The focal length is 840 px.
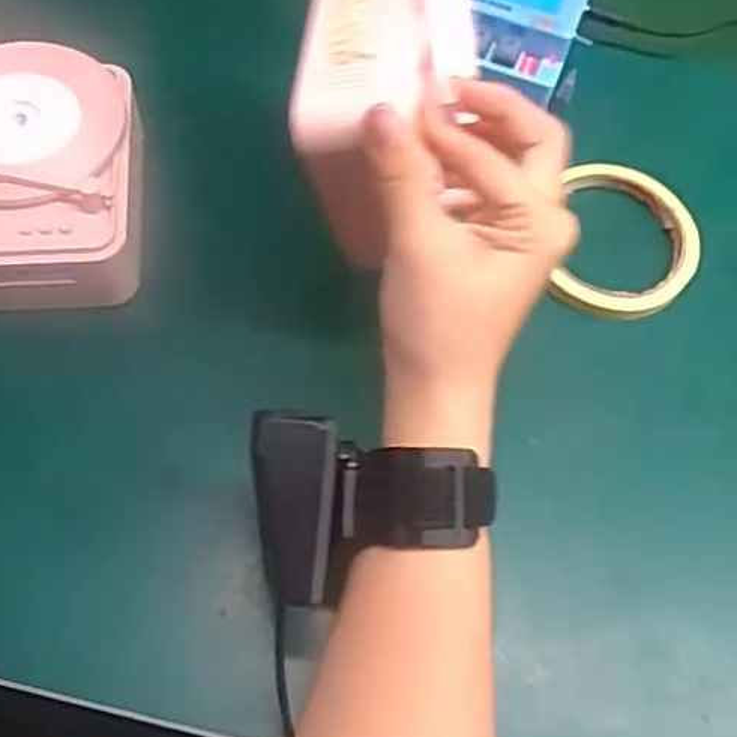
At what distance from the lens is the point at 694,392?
0.43 metres

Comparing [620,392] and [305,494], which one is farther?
[620,392]

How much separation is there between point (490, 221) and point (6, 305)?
247 mm

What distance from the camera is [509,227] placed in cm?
30.2

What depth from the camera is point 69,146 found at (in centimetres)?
40.2

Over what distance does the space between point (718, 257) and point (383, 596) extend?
0.28 metres

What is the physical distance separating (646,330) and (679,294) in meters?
0.03

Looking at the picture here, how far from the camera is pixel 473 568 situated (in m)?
0.30

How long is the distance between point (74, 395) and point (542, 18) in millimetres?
326

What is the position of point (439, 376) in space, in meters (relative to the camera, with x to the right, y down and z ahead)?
(0.025, 0.003, 0.302)

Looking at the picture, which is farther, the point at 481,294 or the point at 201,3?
the point at 201,3

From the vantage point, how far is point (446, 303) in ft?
0.98

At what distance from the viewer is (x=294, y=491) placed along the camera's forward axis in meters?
0.31

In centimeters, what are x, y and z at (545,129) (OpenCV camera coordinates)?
(6.9, -9.3, 32.9)

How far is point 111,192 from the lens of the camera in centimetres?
39.5

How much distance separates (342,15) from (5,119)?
0.627 ft

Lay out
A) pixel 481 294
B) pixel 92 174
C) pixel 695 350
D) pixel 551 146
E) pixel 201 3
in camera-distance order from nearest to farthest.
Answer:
pixel 481 294, pixel 551 146, pixel 92 174, pixel 695 350, pixel 201 3

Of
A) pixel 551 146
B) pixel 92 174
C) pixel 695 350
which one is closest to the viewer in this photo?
pixel 551 146

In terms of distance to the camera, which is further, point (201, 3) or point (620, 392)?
point (201, 3)

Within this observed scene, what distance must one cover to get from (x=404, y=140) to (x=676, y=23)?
325 mm

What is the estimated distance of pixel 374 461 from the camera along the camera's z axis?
0.31 m

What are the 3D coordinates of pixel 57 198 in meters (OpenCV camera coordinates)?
(-0.146, -0.080, 0.393)

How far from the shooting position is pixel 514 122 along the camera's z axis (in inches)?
13.04
